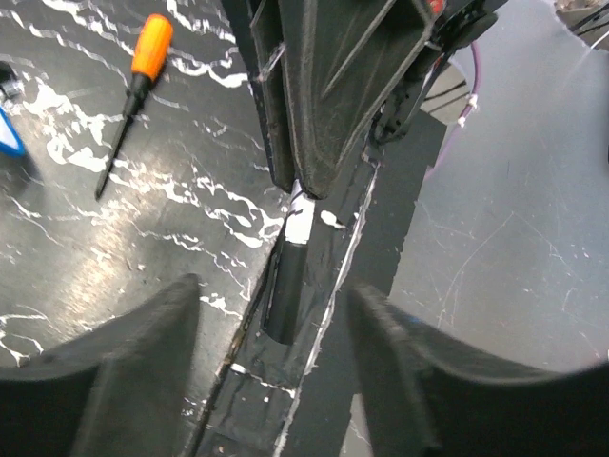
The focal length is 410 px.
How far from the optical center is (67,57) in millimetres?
364

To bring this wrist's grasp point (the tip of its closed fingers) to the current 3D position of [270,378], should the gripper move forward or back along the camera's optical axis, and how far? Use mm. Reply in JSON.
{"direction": "forward", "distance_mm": 205}

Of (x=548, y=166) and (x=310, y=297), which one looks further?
(x=548, y=166)

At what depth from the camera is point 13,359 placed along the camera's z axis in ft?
0.951

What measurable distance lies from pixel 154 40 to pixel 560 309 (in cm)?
52.3

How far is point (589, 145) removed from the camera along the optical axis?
582 millimetres

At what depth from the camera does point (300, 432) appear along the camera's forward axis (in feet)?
1.144

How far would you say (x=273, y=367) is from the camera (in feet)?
1.171

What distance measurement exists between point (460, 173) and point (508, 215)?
0.077m

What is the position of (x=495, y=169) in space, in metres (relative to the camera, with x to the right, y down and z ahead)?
(0.229, -0.070, 0.509)

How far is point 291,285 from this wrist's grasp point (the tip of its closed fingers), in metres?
0.014

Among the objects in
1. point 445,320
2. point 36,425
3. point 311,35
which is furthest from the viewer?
point 445,320

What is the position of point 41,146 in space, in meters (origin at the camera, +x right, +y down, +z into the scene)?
(-0.226, -0.071, 0.336)

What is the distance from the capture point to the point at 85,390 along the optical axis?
2.28 inches

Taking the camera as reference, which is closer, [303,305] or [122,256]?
[122,256]

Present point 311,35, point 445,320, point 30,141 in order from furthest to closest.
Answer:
1. point 445,320
2. point 30,141
3. point 311,35

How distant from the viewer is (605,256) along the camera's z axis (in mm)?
537

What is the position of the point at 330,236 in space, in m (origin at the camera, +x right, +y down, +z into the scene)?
(0.025, 0.008, 0.410)

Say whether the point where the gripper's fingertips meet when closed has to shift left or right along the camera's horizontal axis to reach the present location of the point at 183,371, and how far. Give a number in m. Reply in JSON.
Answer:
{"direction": "left", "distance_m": 0.023}

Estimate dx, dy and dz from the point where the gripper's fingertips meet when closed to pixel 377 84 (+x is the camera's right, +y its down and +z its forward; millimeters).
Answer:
(40, -75, 14)

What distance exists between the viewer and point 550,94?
0.581 m

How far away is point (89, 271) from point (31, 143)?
0.403 feet

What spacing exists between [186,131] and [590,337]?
1.659ft

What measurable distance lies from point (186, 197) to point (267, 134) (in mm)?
231

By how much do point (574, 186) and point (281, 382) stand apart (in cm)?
45.7

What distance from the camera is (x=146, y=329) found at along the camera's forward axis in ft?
0.292

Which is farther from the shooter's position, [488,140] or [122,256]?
[488,140]
